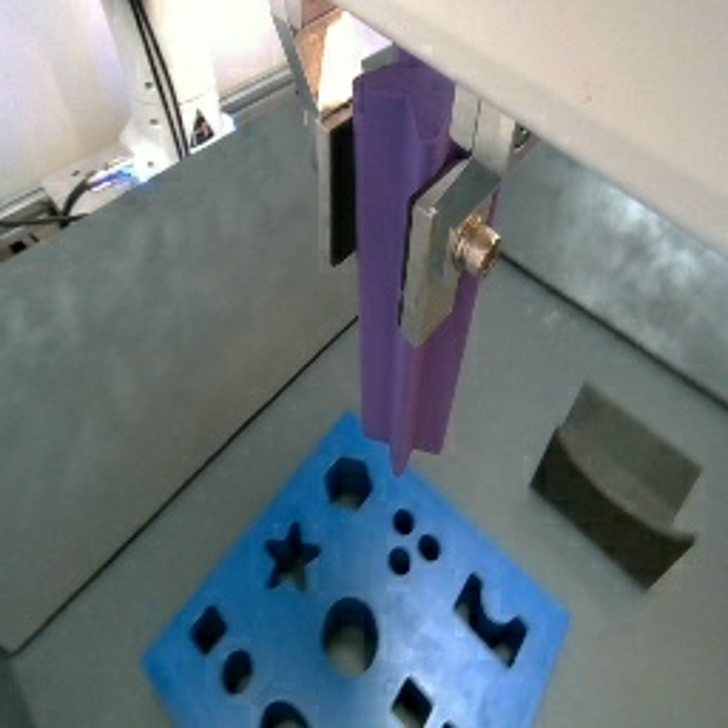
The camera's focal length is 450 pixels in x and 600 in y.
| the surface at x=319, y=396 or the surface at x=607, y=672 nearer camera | surface at x=607, y=672 |
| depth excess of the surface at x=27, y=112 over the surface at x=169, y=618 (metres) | 0.303 |
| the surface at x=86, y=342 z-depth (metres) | 0.392 |
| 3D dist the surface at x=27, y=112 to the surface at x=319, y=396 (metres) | 0.593 |
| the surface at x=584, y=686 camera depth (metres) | 0.358 |
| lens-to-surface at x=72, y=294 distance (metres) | 0.386 |
